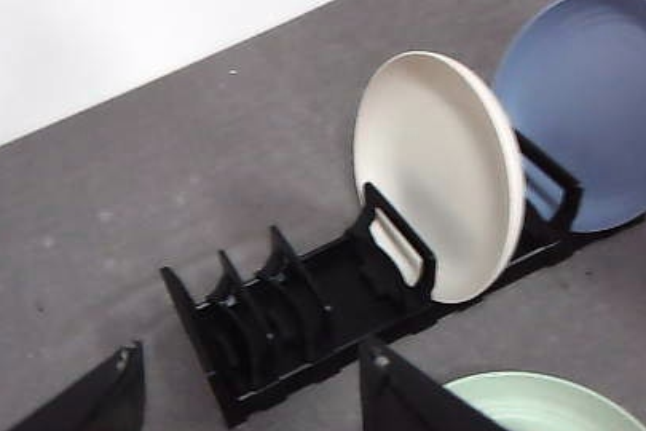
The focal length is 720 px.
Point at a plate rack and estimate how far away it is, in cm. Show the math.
Position in the image: (305, 312)
Opposite edges: (368, 185), (436, 322)
Size in pixels = √((436 − 368)² + (322 − 185)²) = 153 px
Physical size ≈ 13.0 cm
Depth = focal length × physical size ÷ size in pixels = 720 × 13.0 ÷ 153 = 61.2 cm
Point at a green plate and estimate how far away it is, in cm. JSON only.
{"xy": [600, 412], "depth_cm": 50.8}
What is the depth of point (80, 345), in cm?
66.2
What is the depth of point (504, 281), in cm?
61.5
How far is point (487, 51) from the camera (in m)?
0.83
